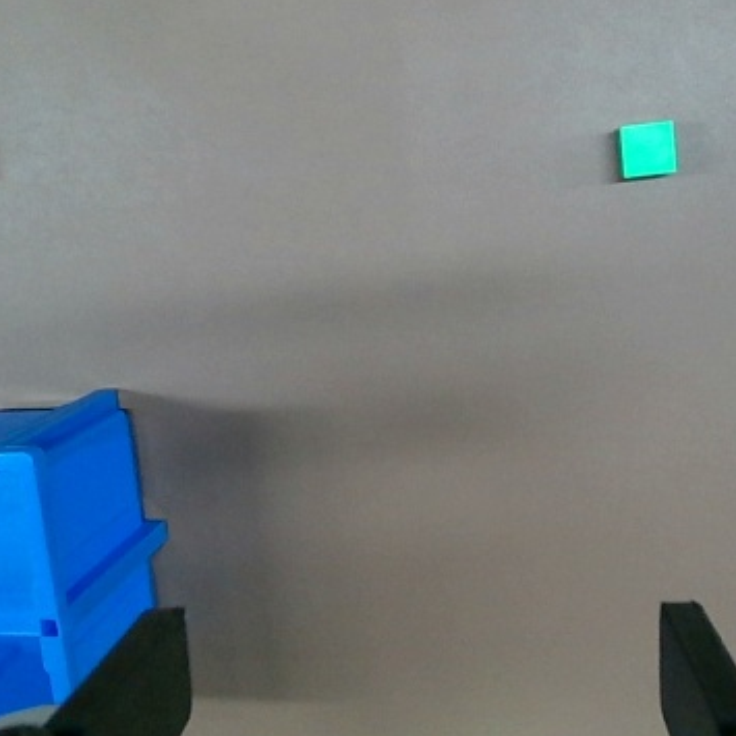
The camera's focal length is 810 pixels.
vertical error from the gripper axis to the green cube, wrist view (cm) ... 13.1 up
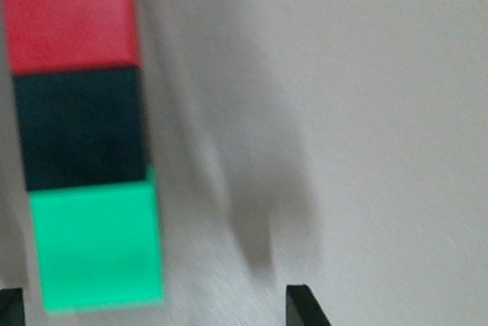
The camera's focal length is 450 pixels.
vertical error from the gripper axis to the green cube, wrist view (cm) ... 3.6 up
